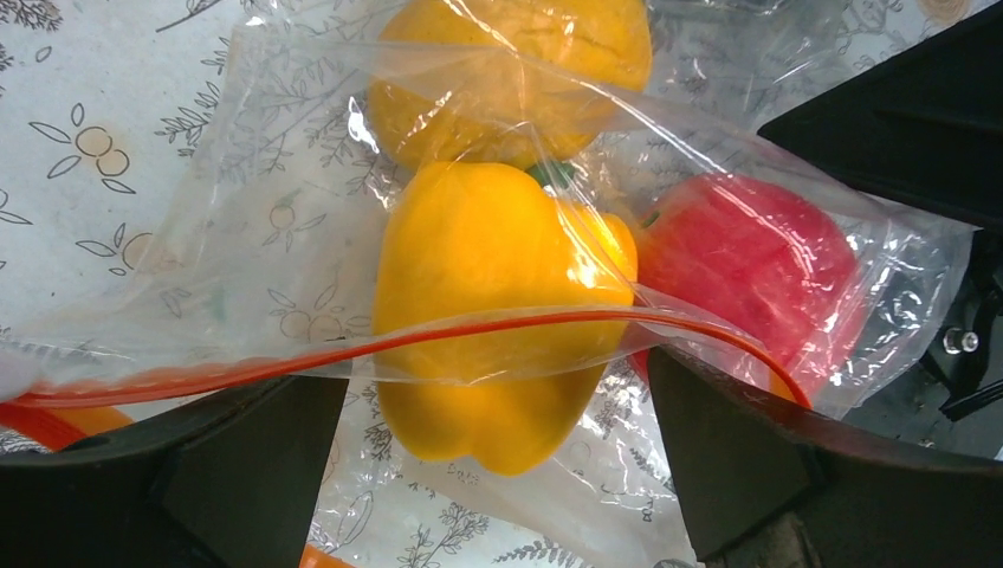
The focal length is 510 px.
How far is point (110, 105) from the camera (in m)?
0.158
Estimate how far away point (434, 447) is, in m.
0.141
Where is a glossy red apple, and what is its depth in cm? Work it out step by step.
Pixel: (743, 249)
Endpoints: (662, 200), (859, 334)
Apparent size = √((859 - 662)² + (334 - 200)²) = 238 px
Real size ≈ 6.9 cm
Distance = focal length × real size / apparent size = 510 × 6.9 / 238 = 14.8 cm
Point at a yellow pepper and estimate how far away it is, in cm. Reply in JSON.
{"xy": [492, 247], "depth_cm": 12.6}
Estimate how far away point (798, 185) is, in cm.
14.7
